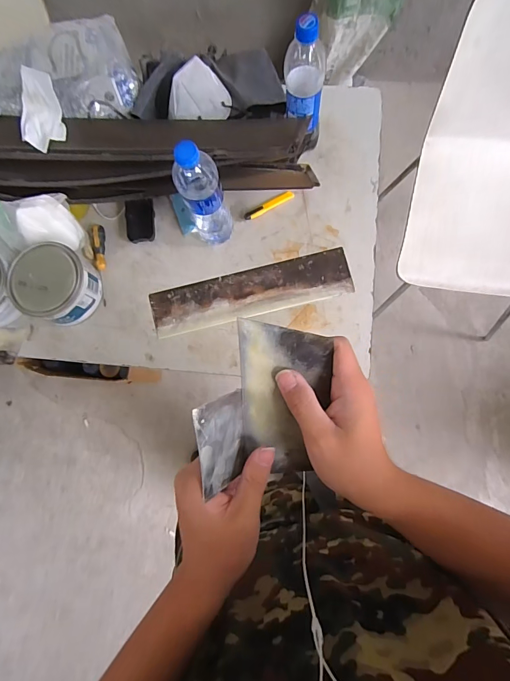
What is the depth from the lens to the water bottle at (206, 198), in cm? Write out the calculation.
Edges: (183, 140), (218, 244)
Real size across the line of sight: about 17.4 cm
Size in pixels = sqrt((218 - 183)^2 + (244 - 140)^2) = 110 px
Focal length: about 380 px
Distance from the camera = focal length * real size / size in pixels = 380 * 17.4 / 110 = 60.1 cm
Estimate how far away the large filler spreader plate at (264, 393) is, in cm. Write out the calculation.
Edges: (284, 327), (284, 472)
Real size across the line of sight: about 11.9 cm
Size in pixels = 472 - 327 = 145 px
Distance from the camera = focal length * real size / size in pixels = 380 * 11.9 / 145 = 31.2 cm
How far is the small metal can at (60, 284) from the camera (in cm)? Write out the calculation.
Edges: (6, 285), (102, 285)
Real size across the line of sight: about 17.1 cm
Size in pixels = 102 - 6 = 96 px
Distance from the camera = focal length * real size / size in pixels = 380 * 17.1 / 96 = 67.7 cm
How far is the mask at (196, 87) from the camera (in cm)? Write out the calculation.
Edges: (196, 55), (196, 120)
Real size across the line of sight: about 11.3 cm
Size in pixels = 120 - 55 = 65 px
Distance from the camera = focal length * real size / size in pixels = 380 * 11.3 / 65 = 66.1 cm
